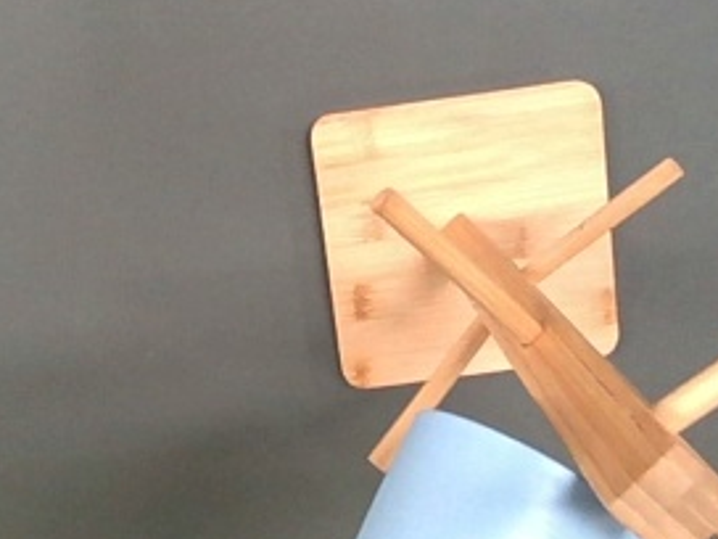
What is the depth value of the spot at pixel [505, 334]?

roughly 37.9 cm

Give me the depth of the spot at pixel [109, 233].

roughly 57.6 cm

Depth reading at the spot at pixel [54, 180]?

roughly 56.6 cm

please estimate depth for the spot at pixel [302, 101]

roughly 56.7 cm

